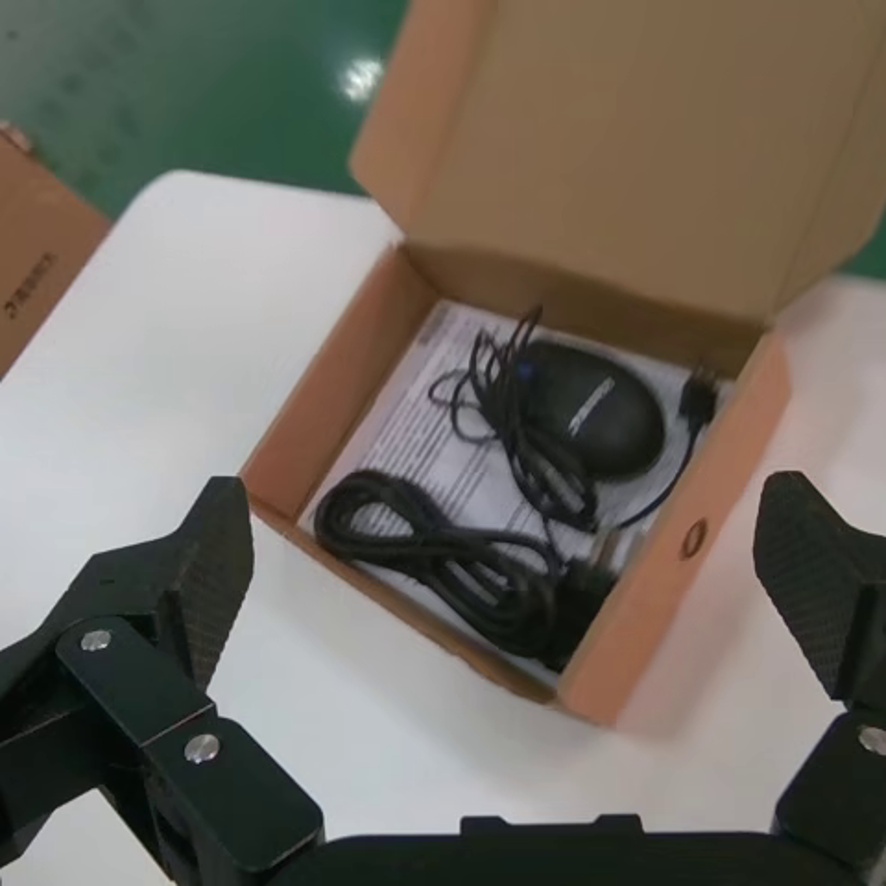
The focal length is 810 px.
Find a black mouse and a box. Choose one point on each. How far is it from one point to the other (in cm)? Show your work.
Black mouse: pixel (593, 407), depth ≈ 35.6 cm
Box: pixel (624, 157), depth ≈ 36.6 cm
Difference in the image plane ≈ 11.5 cm
Depth difference = 36.6 − 35.6 = 1.0 cm
Straight-line distance = √(difference in the image plane² + depth difference²) = √(11.5² + 1.0²) = 11.5 cm
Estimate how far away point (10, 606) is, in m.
0.580
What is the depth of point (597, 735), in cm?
33.8
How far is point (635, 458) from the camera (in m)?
0.354
